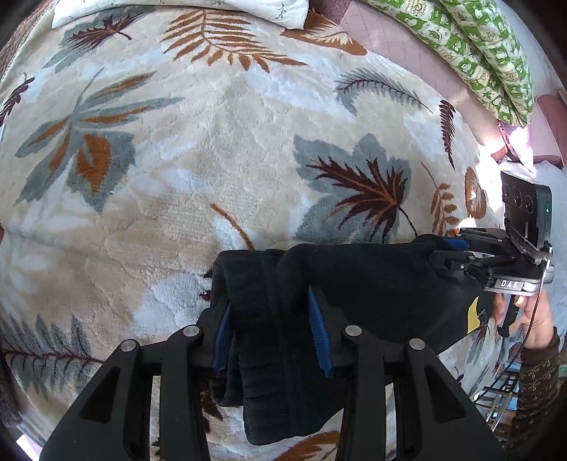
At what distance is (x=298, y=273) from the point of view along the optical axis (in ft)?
0.381

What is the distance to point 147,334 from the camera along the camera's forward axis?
0.106 meters

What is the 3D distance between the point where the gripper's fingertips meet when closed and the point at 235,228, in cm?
4.4

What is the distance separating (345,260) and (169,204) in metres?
0.115

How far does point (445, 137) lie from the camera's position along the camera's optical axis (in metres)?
0.271

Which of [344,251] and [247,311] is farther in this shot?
[344,251]

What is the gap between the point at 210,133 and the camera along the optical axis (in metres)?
0.140

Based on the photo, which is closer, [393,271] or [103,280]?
[103,280]

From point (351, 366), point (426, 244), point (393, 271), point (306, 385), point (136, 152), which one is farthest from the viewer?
point (426, 244)

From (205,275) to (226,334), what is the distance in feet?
0.153

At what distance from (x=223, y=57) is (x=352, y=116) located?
0.144 metres

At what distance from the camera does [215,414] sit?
106 mm

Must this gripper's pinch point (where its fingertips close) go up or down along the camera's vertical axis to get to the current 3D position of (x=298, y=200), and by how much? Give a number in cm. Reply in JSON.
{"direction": "up", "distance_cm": 5.8}

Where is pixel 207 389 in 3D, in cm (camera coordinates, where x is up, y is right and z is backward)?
(-10.1, -4.2, -10.9)

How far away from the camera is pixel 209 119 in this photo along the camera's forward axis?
14.1 cm

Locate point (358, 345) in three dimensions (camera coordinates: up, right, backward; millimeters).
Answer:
(-41, 31, -67)

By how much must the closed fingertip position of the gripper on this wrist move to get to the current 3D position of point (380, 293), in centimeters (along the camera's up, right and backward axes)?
(-0.7, 7.5, -0.4)

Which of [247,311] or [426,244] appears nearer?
[247,311]

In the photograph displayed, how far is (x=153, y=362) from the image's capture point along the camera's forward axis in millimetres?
61

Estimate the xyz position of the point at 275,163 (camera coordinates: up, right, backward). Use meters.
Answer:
(0.051, 0.002, -0.156)

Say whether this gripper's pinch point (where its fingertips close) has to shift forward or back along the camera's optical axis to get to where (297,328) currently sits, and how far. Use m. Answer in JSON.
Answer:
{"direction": "back", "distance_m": 0.023}

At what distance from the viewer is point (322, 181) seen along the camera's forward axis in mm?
167

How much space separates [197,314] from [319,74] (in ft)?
0.840

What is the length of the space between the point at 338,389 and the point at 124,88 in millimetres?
275

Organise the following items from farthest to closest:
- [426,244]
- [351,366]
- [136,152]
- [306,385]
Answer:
[426,244], [136,152], [306,385], [351,366]

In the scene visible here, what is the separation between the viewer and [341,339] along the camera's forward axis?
75 mm
